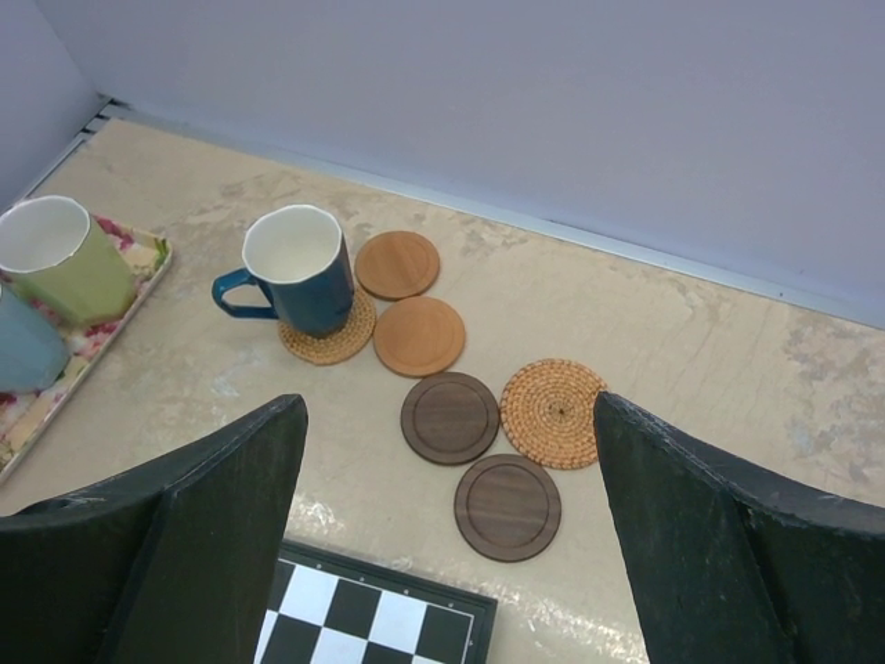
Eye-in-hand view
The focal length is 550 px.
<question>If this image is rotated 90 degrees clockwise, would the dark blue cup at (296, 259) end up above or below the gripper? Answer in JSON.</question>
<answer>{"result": "above"}</answer>
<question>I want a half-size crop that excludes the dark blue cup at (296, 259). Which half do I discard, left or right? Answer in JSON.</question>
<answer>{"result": "left"}</answer>
